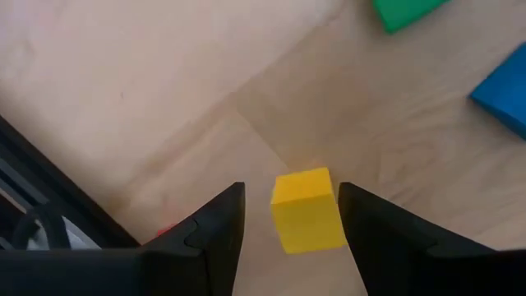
From the jaws, how far left or right is the green cube at <400, 12>?
Answer: Right 4.0 cm
How far apart are the jaw tips and the blue cube at <499, 94>?
Answer: 9.9 cm
Quick one: gripper-relative move to the yellow cube at <306, 214>, all three components?
Answer: Right 0.8 cm, then down 1.2 cm, then forward 0.6 cm
How much more must the gripper move forward for its fingers to be level with the green cube at <400, 12>?
Answer: 1.3 cm
